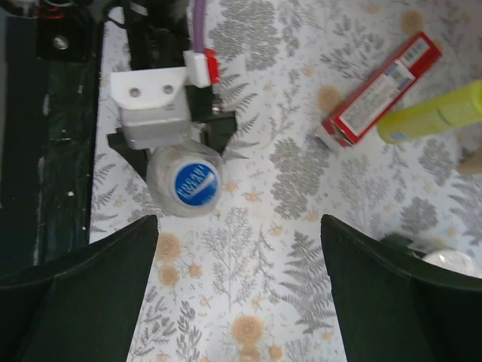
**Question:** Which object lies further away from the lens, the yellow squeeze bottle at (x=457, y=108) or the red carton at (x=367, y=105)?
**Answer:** The more distant is the red carton.

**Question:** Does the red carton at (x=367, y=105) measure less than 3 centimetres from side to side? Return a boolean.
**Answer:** False

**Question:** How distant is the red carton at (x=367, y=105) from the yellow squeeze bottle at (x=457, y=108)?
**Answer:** Around 12.0 centimetres, point to point.

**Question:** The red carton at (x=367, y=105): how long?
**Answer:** 21.0 centimetres or so.

